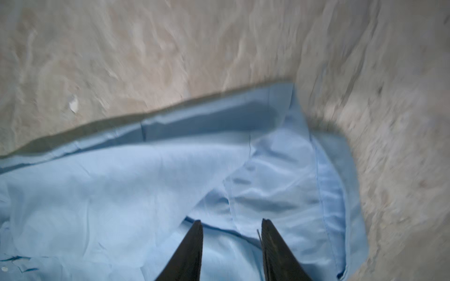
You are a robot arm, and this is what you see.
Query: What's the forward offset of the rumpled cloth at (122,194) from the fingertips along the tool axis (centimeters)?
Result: Approximately 8.3 centimeters.
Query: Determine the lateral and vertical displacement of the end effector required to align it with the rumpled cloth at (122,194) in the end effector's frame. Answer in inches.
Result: The sideways and vertical offset from the gripper's axis to the rumpled cloth at (122,194) is 5.2 inches to the left and 2.3 inches down.
